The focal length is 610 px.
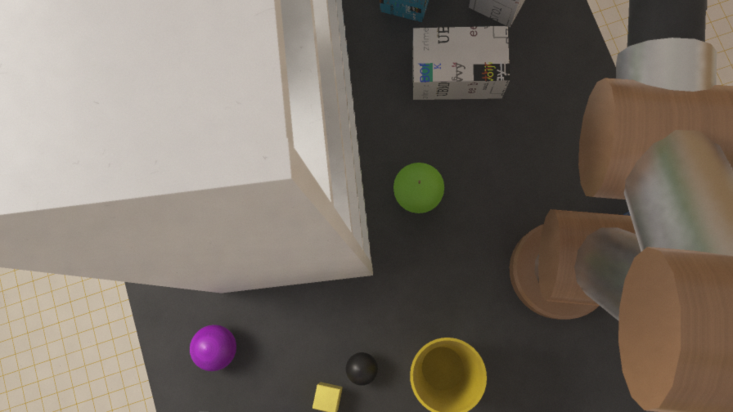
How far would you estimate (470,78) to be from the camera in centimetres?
76.2

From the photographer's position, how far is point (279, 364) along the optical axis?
0.780 m

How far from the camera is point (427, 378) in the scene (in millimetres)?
761

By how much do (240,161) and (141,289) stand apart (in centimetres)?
64.3

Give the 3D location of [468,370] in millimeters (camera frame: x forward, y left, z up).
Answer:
(732, -123, -199)

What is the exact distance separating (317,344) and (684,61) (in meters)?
0.532

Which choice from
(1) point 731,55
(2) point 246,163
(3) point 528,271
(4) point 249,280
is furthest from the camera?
(1) point 731,55

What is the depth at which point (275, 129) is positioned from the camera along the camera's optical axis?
0.764 ft

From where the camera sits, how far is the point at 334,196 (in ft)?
1.681

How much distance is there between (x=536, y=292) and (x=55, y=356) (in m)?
1.450

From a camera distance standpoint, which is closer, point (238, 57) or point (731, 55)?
point (238, 57)

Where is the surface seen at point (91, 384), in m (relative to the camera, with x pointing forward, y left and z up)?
(1.654, 0.750, -0.487)

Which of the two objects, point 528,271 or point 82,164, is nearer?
point 82,164

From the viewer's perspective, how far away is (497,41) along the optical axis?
30.26 inches

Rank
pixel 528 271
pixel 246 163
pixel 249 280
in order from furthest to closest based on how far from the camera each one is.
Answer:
pixel 528 271 → pixel 249 280 → pixel 246 163

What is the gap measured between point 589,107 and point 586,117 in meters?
0.010

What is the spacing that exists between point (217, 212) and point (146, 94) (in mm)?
63

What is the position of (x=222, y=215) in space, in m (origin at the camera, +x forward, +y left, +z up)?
(0.284, 0.067, -0.004)

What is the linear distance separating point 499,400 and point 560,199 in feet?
0.879

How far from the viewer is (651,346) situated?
33.8 centimetres

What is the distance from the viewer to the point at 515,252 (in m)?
0.755

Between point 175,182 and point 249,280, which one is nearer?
point 175,182

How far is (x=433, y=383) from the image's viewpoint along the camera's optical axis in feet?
2.492
